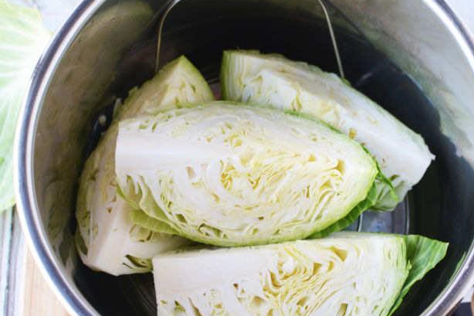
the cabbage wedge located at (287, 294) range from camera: 375 millimeters.
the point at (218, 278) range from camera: 373 millimeters.
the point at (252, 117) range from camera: 388 millimeters.
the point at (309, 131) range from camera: 388 millimeters.
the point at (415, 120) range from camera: 453 millimeters.
